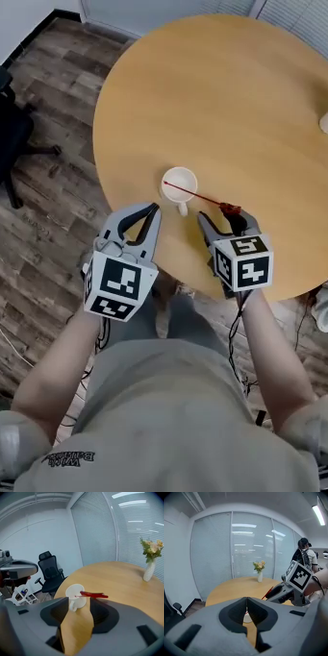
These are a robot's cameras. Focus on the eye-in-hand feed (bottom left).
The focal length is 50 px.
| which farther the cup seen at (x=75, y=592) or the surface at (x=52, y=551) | The surface at (x=52, y=551). |
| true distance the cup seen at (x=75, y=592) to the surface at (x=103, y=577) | 0.276 m. |
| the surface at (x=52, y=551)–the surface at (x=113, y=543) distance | 1.558 m. |
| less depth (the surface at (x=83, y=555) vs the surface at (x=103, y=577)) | The surface at (x=103, y=577). |
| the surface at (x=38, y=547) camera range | 0.975 m. |
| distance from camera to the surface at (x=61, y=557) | 1.446 m. |
